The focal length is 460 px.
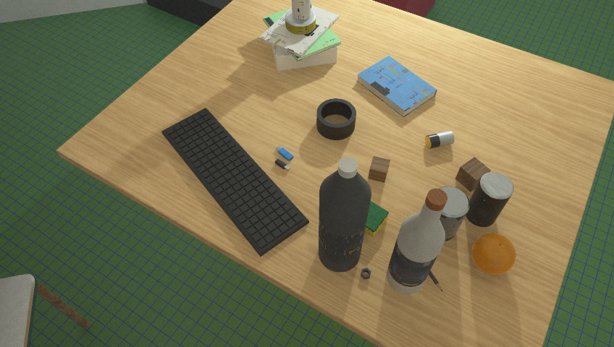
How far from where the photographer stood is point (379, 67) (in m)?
1.260

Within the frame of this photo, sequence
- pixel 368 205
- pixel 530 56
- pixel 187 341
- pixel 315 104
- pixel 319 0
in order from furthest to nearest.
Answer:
pixel 187 341 → pixel 319 0 → pixel 530 56 → pixel 315 104 → pixel 368 205

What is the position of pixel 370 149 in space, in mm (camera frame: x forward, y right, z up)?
(1123, 156, 60)

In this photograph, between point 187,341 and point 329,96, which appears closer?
point 329,96

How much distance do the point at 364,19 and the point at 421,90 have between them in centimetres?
35.7

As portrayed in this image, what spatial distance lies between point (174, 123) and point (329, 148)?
0.407 meters

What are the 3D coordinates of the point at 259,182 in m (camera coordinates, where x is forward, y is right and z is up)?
(1.053, -0.109, -0.021)

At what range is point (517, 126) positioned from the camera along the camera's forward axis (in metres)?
1.159

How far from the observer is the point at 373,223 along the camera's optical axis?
0.969m

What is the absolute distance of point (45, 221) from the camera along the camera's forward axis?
2.101 metres

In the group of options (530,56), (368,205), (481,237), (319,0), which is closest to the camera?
(368,205)

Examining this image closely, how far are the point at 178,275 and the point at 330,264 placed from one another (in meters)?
1.204

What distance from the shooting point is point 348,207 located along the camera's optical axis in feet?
2.432

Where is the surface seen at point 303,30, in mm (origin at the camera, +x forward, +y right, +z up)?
(1252, -11, 391)

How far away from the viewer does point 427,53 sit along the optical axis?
132.7 centimetres

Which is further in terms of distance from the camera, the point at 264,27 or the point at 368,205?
the point at 264,27

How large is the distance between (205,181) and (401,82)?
57.9 cm

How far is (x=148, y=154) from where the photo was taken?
3.684 feet

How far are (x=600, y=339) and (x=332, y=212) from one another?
159.4 cm

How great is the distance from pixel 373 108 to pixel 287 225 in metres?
0.419

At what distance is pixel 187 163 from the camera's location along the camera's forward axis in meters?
1.088

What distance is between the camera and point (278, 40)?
125.6 centimetres
